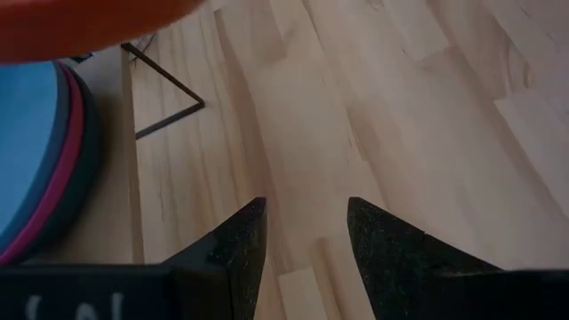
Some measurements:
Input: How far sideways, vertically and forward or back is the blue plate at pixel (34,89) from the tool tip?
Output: Left 203 millimeters; up 34 millimeters; forward 126 millimeters
